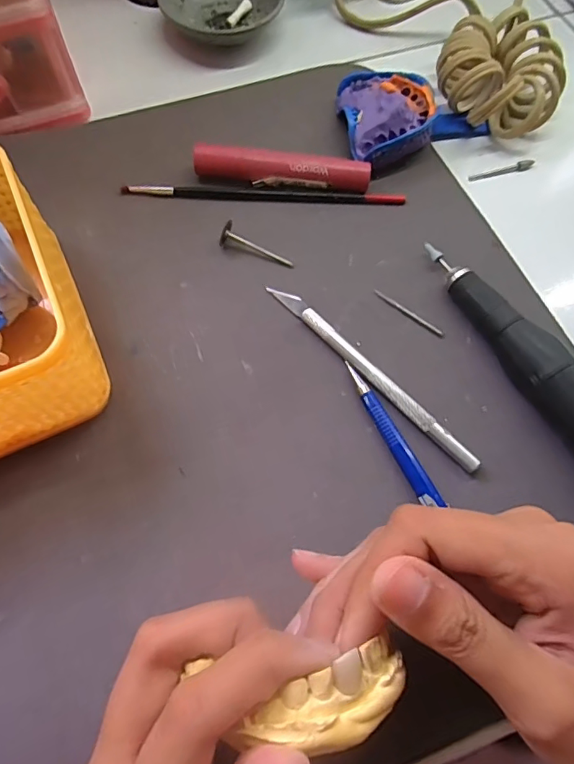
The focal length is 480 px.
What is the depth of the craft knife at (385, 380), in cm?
24.3
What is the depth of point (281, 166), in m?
0.283
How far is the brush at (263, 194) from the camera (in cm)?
29.2
